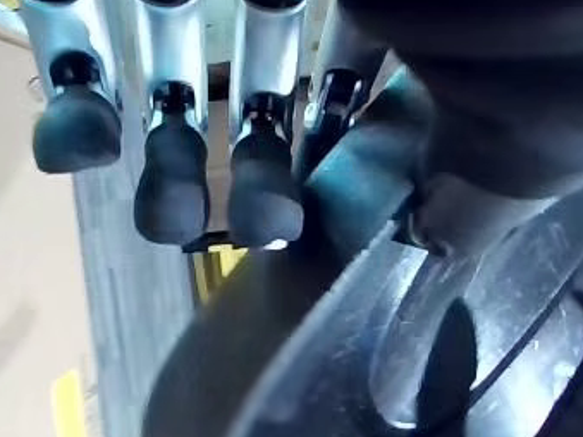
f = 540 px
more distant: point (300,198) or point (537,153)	Point (300,198)
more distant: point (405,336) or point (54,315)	Point (54,315)
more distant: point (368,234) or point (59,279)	Point (59,279)
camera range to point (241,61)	13cm
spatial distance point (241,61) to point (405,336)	10cm
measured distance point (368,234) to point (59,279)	32cm
